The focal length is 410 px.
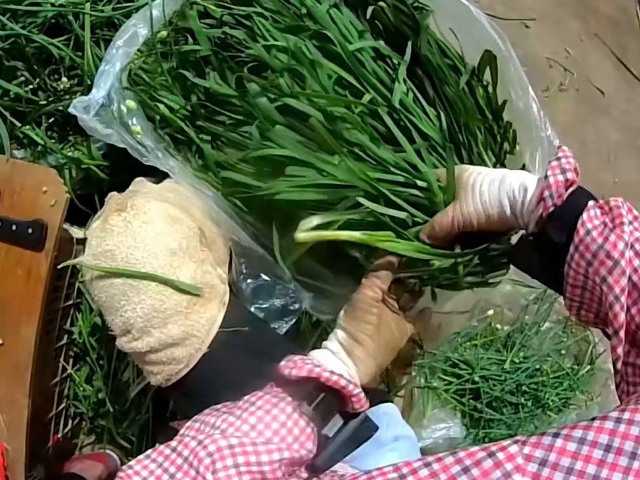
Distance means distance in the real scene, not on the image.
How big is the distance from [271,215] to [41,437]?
58.8 cm

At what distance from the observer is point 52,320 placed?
20.27 inches

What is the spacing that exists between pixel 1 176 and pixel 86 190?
153 mm

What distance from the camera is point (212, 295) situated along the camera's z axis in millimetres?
355

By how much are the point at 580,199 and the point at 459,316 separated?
0.523 m

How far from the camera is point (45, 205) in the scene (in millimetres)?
452

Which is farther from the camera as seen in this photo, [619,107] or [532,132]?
[619,107]

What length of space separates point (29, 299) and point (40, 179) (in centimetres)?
16.6

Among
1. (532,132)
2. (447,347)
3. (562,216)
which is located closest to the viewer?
(562,216)

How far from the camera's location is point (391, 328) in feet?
1.307

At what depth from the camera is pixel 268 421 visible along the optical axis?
0.304m

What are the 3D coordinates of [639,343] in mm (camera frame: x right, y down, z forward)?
(262, 80, 246)

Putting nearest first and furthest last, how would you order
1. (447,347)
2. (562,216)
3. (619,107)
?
(562,216), (447,347), (619,107)

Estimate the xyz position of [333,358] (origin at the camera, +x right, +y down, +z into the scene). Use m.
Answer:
(0.013, 0.107, 0.356)

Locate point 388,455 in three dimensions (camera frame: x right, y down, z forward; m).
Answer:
(0.074, 0.216, 0.365)

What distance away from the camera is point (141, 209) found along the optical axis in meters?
0.355

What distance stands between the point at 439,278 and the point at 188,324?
0.782 ft

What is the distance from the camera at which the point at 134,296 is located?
1.048 feet

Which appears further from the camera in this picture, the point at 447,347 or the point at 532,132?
the point at 447,347

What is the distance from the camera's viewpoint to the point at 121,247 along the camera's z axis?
12.75 inches

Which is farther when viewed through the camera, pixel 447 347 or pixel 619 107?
pixel 619 107

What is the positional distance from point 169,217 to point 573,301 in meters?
0.381

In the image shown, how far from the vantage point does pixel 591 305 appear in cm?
28.4
